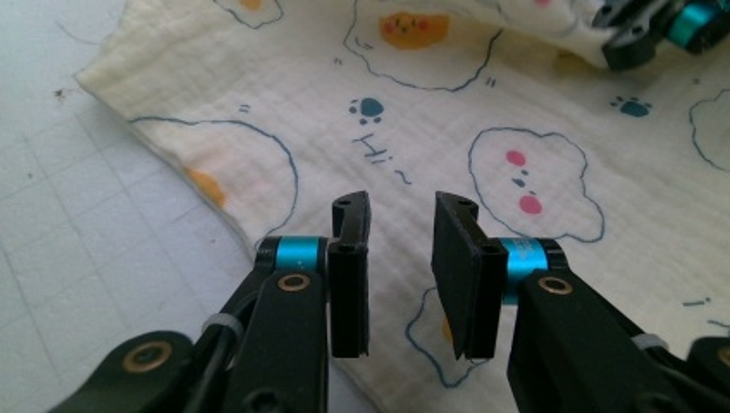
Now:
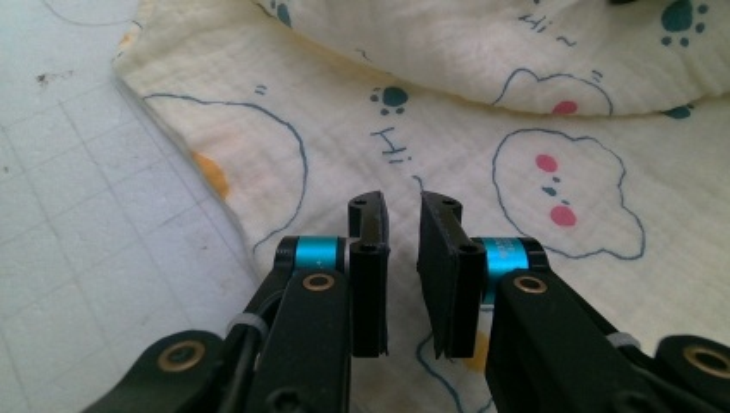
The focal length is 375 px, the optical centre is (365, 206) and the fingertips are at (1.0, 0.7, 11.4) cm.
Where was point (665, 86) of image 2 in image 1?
[625, 86]
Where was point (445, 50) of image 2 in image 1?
[417, 61]
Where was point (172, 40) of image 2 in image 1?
[148, 55]
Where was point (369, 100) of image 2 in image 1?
[348, 112]
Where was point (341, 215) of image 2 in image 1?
[328, 215]
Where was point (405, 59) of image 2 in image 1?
[380, 72]
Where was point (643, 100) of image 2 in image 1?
[605, 99]
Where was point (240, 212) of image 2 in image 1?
[237, 216]
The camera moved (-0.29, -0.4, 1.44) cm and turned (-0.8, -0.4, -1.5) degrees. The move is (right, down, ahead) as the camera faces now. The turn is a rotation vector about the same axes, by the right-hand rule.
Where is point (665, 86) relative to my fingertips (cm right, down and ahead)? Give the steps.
Same point in image 1: (625, 86)
Lens distortion: small
Without the rotation = (625, 86) rotated by (0.8, 0.4, 1.5) degrees = (633, 87)
Shift in x = 633 - 665 = -32 px
Pixels from centre = 633 - 365 = 268 px
Depth = (focal length · move right - pixels from centre · move ahead) / shift = (375 · (-0.29) - 268 · 1.44) / (-32) = (-108.75 - 385.92) / (-32) = -494.67 / (-32) = 15.5 cm
Right of the camera ≈ 12.6 cm
Down from the camera ≈ -5.0 cm
Offset = (right, down, depth) - fingertips = (12.6, -5.0, 15.5) - (1.0, 0.7, 11.4) = (11.6, -5.7, 4.1) cm
Between the fingers? no
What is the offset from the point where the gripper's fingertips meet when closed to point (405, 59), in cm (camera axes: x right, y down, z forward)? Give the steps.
Same point in image 1: (380, 72)
Lens distortion: small, but the point shifts too little to triangulate reliably
Depth by eye ≈ 14.1 cm
Right of the camera = (x - centre x) · depth / focal length = (405 - 365) · 14.1 / 375 = 1.5 cm
Down from the camera = (y - centre y) · depth / focal length = (59 - 206) · 14.1 / 375 = -5.5 cm
Offset = (right, down, depth) - fingertips = (1.5, -5.5, 14.1) - (1.0, 0.7, 11.4) = (0.5, -6.2, 2.7) cm
Between the fingers? no
